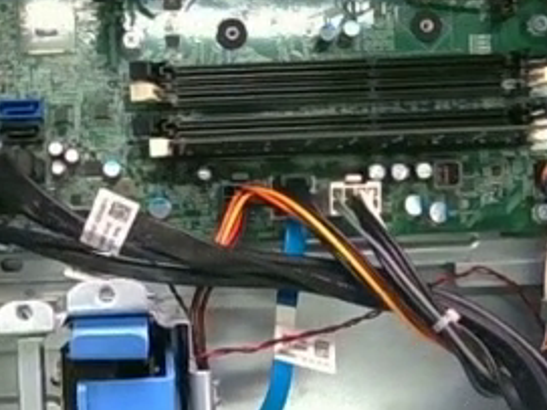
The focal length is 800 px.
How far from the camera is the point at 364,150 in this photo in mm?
316

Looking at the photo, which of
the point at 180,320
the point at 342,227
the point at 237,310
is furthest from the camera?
the point at 237,310

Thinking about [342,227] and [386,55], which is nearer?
[342,227]

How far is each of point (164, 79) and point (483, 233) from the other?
13.9 centimetres

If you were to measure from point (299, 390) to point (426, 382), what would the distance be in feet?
0.17

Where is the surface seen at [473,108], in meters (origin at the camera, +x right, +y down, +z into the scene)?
(0.074, -0.036, 0.324)

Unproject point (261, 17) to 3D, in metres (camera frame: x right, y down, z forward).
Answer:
(-0.006, -0.071, 0.322)

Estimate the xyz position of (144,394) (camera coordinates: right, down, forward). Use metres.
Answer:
(-0.028, 0.041, 0.168)

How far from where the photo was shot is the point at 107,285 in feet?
0.55

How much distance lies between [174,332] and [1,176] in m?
0.11

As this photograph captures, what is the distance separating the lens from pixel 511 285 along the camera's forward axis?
33.4 centimetres

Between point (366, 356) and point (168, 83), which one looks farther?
point (366, 356)

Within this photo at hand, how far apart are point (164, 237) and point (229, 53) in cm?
10.4

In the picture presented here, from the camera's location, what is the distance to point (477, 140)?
320mm

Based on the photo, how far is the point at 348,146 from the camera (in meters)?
0.31

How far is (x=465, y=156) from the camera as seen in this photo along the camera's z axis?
32.8 centimetres

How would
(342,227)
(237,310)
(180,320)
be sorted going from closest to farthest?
(180,320), (342,227), (237,310)

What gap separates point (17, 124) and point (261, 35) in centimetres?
10.0

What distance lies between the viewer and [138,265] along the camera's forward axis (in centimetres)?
24.9

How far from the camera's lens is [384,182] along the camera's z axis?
32.2cm

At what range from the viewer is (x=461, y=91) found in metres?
0.32

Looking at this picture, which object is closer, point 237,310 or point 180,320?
point 180,320

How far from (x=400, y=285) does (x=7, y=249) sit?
0.488 ft
